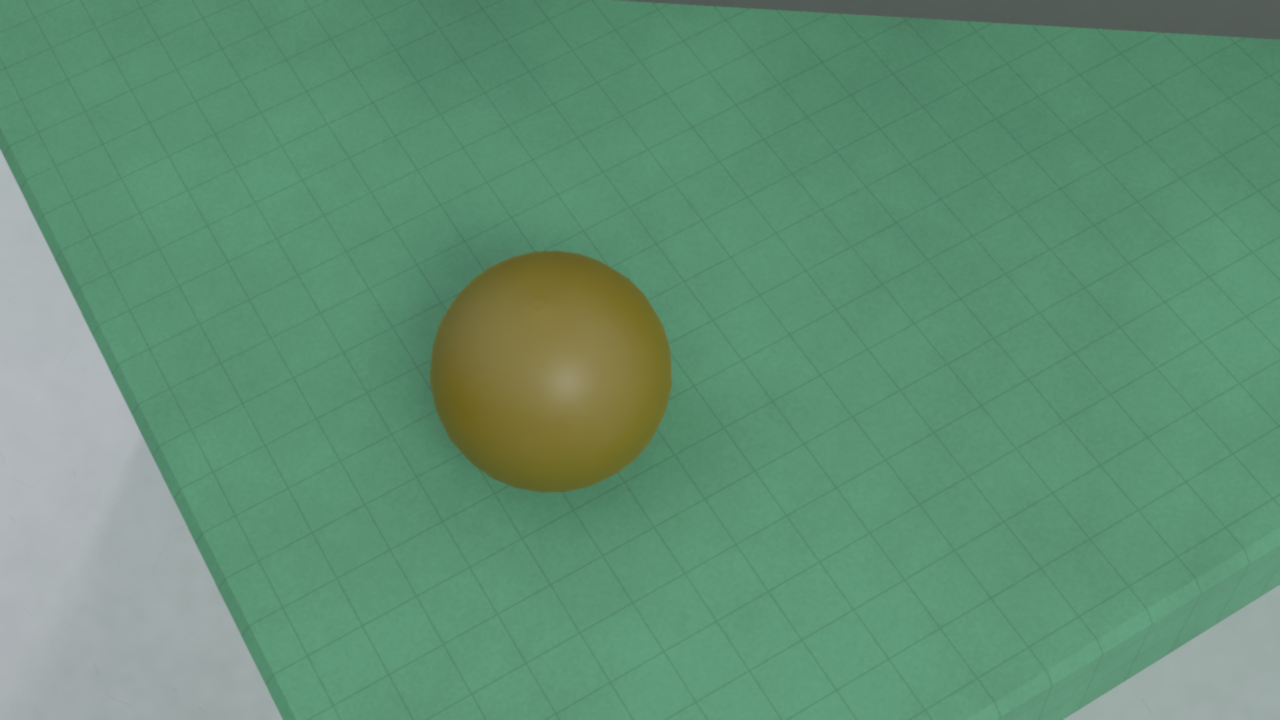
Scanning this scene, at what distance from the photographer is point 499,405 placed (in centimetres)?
26.8

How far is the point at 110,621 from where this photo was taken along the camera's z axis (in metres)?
1.26

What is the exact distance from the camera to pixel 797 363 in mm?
307

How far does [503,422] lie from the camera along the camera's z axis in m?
0.27

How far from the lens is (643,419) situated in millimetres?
275

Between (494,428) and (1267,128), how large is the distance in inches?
6.39

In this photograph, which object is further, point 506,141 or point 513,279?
point 506,141

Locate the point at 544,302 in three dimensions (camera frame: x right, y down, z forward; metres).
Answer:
(-0.015, -0.009, 0.269)

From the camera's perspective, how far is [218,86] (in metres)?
0.35

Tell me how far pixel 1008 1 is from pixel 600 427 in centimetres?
13.3

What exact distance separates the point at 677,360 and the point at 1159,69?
0.11 meters

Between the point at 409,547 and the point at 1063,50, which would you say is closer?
the point at 409,547

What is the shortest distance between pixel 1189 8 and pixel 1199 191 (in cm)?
3.9

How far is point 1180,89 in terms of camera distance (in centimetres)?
33.4

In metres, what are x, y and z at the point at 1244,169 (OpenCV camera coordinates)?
(0.113, -0.036, 0.323)

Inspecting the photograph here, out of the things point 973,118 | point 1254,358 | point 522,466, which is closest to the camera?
point 522,466

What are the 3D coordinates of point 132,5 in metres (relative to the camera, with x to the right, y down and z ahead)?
(-0.106, -0.074, 0.362)

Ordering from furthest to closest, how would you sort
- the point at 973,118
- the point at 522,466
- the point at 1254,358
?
the point at 973,118 > the point at 1254,358 > the point at 522,466

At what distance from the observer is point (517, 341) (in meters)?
0.27

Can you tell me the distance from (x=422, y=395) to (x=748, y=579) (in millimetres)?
68

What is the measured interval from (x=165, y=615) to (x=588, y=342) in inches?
41.88

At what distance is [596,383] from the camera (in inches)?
10.53
